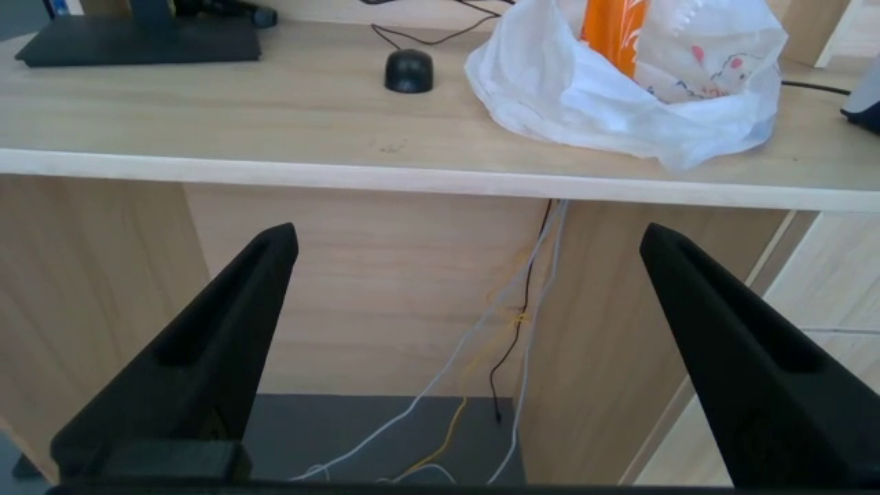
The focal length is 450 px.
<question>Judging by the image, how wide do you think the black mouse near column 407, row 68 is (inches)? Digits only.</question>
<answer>1.9</answer>
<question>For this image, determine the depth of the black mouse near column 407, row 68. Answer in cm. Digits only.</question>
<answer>45.8</answer>
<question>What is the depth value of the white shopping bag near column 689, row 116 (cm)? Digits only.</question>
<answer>31.5</answer>
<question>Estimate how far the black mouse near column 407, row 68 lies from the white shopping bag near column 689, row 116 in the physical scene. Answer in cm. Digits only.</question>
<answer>27.0</answer>
